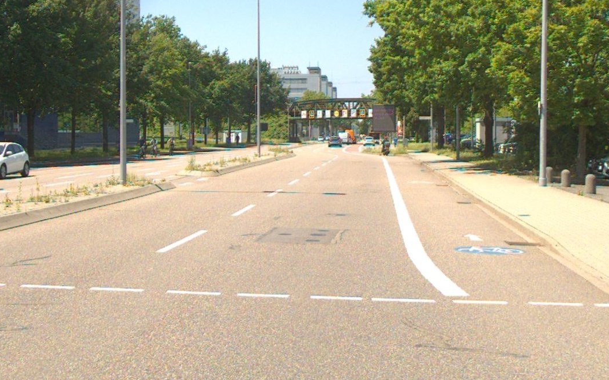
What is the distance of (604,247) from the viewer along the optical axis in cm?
1327

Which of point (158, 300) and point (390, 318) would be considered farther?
point (158, 300)

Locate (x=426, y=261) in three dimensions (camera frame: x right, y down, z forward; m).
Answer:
(1.52, 0.85, 11.82)

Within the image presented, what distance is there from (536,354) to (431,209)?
47.3 feet

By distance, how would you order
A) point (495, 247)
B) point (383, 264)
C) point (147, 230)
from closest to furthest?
point (383, 264)
point (495, 247)
point (147, 230)

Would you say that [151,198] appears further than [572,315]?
Yes

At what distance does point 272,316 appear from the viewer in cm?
801

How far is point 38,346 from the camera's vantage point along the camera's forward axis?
22.2ft

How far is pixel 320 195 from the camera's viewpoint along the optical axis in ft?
83.1

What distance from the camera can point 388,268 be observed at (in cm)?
1119

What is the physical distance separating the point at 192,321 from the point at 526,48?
23.1m

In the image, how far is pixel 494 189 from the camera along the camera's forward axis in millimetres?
26902

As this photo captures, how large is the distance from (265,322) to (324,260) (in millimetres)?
4024

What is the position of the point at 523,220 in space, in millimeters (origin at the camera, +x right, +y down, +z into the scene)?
(3990, 520, 17238)

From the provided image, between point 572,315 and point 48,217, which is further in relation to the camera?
point 48,217

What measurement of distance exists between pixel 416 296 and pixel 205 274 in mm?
2436

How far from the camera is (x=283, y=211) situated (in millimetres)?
19941

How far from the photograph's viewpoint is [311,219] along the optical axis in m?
17.9

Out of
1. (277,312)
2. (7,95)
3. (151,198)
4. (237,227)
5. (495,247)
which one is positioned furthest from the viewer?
(7,95)

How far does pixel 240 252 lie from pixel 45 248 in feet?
8.58

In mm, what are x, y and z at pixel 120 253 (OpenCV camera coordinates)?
(-2367, 772, 11982)

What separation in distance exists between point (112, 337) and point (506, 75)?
27.2 meters

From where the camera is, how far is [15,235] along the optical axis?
13815 millimetres
